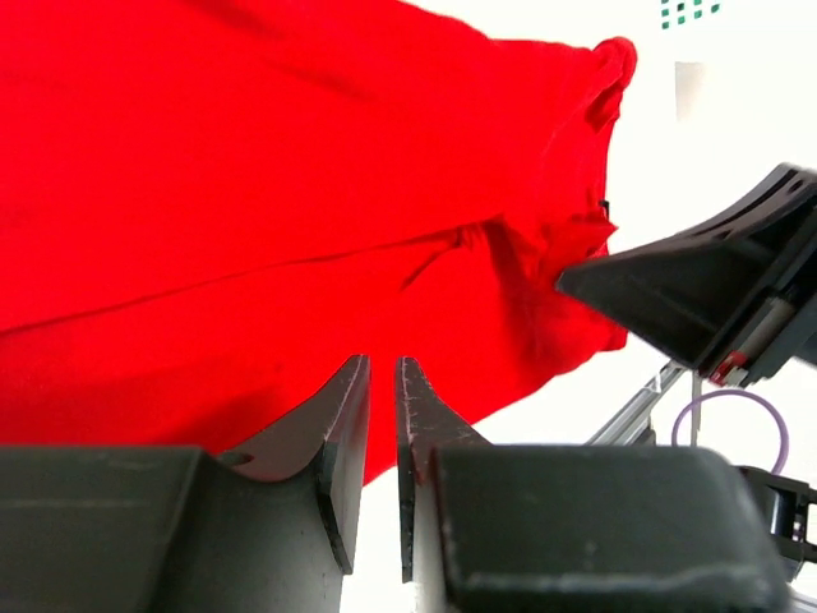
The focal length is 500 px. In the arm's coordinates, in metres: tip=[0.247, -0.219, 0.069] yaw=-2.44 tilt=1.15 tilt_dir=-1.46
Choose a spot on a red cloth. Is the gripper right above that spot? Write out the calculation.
Red cloth: pixel (257, 192)
Going straight down, the gripper lands at: (276, 355)
Gap right in the picture ≈ -0.007 m
Gap up in the picture ≈ 0.058 m
Picture right, in the arm's axes = (cos(yaw), sin(yaw)) = (cos(-2.44), sin(-2.44)) = (-0.764, -0.645)
Picture up, in the arm's axes = (-sin(yaw), cos(yaw)) = (0.645, -0.764)
Move = gap right × picture right + gap up × picture up = -0.007 × (-0.764, -0.645) + 0.058 × (0.645, -0.764) = (0.043, -0.040) m
New position = tip + move = (0.247, -0.219) + (0.043, -0.040) = (0.290, -0.259) m
Distance to move = √(0.043² + (-0.040)²) = 0.059 m
Lined up (within 0.02 m)? 0.059 ≥ 0.02, so no
